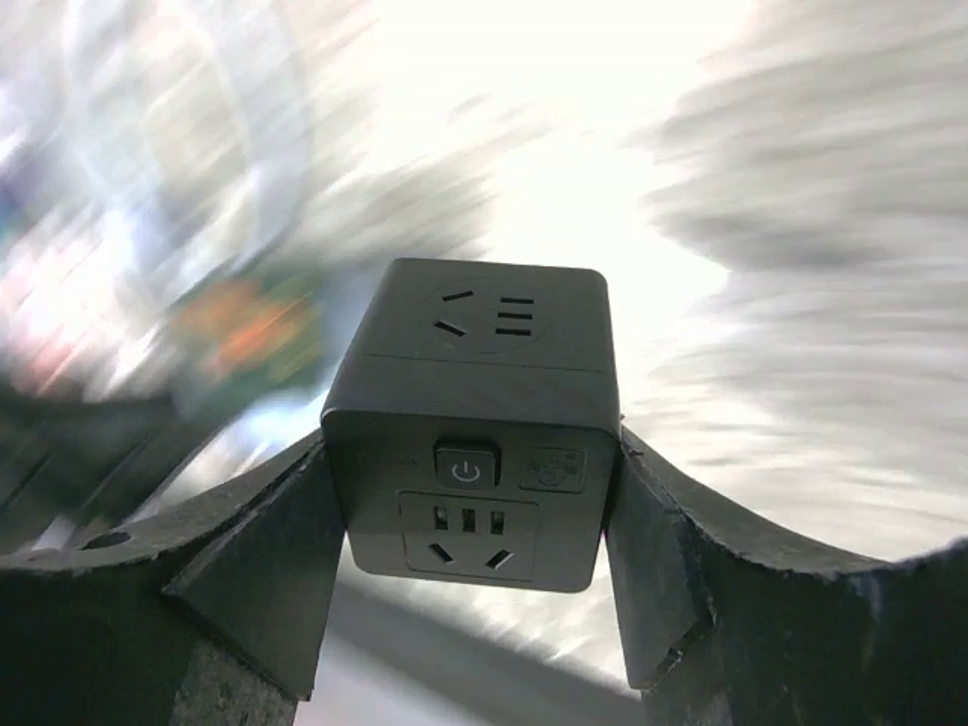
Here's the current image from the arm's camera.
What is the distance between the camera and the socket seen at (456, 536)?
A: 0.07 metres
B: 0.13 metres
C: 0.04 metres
B
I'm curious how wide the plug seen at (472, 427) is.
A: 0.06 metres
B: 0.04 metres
A
